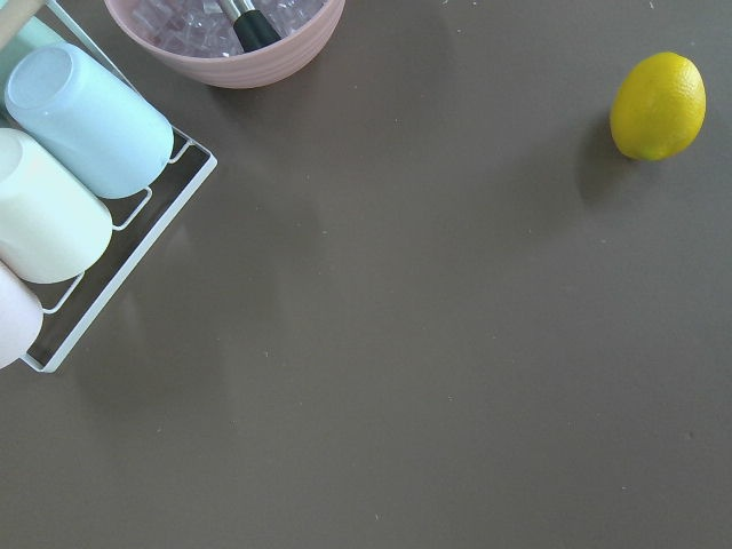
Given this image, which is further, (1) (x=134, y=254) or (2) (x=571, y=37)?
(2) (x=571, y=37)

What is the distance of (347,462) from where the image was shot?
1.330 feet

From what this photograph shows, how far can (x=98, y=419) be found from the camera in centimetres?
42.5

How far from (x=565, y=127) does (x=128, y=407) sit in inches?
16.90

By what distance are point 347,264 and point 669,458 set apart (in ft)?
0.93

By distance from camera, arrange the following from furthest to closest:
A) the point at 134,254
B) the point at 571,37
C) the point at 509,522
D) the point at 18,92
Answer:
the point at 571,37 > the point at 134,254 > the point at 509,522 > the point at 18,92

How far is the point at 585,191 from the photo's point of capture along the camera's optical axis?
0.44 metres

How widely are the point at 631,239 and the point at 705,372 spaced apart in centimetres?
11.4

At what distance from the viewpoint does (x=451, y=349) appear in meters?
0.42

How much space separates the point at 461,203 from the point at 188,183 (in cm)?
23.2

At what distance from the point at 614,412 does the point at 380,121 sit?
0.30m

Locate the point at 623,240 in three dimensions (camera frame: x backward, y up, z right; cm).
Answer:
(-42.9, 3.0, 20.8)

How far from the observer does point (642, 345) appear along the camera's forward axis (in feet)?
1.35

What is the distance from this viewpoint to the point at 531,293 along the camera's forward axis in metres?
0.42

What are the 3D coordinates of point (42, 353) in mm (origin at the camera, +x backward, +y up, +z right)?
(-438, -63, -267)

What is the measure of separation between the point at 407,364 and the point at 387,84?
24.7 centimetres

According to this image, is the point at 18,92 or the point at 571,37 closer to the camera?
the point at 18,92

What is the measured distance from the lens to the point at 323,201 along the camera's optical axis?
0.45 meters

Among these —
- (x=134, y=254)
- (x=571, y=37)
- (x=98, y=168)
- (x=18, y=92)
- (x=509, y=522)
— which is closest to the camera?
(x=18, y=92)

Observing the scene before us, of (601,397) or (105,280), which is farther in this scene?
(105,280)

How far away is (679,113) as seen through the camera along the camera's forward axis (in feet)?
1.26

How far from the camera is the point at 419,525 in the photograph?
0.39 meters

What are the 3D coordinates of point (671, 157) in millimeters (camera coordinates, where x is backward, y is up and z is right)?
(-442, 100, 254)
